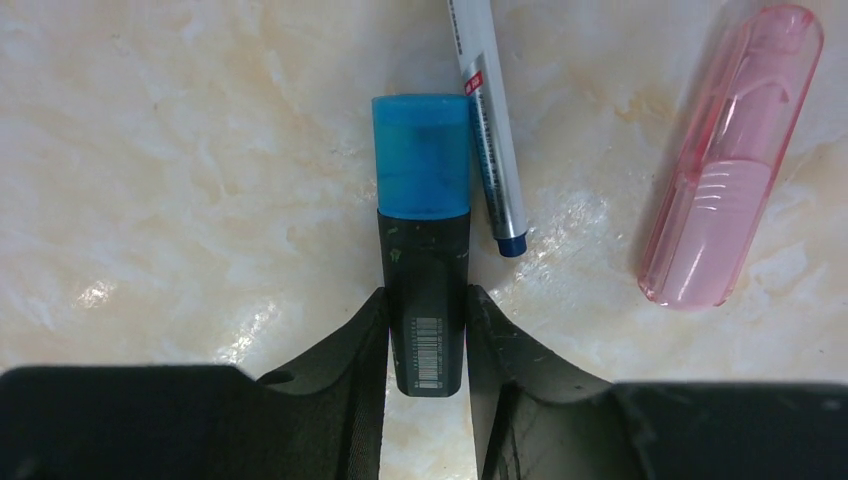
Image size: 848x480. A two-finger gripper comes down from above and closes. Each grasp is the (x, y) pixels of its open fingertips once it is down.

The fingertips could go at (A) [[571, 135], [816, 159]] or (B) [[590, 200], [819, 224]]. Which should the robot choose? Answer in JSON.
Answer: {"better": "B", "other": "slips"}

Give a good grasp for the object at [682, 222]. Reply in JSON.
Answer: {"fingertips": [[603, 209], [799, 233]]}

